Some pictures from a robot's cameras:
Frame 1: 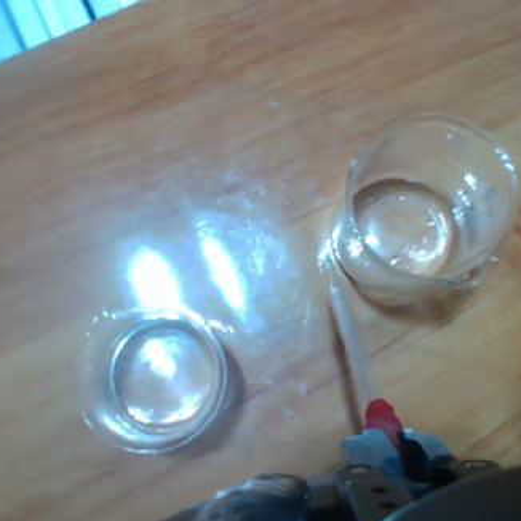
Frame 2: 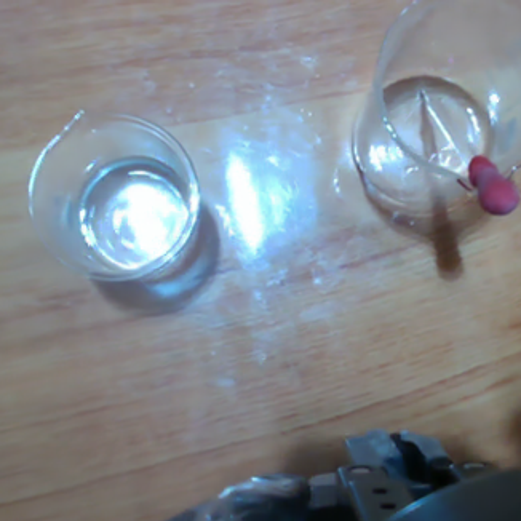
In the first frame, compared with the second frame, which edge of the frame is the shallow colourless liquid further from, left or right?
left
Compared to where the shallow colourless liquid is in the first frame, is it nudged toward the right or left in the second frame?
left
